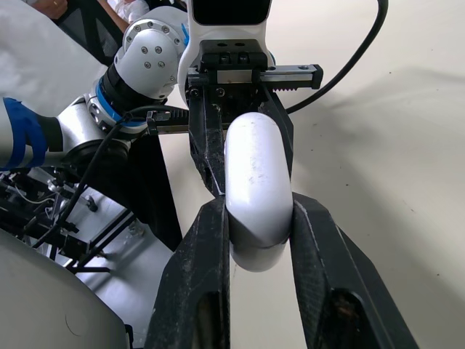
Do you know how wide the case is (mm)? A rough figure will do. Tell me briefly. Something like 20 mm.
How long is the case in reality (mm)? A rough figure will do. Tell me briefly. 56 mm or so.
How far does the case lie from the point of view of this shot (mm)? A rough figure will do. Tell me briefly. 83 mm.
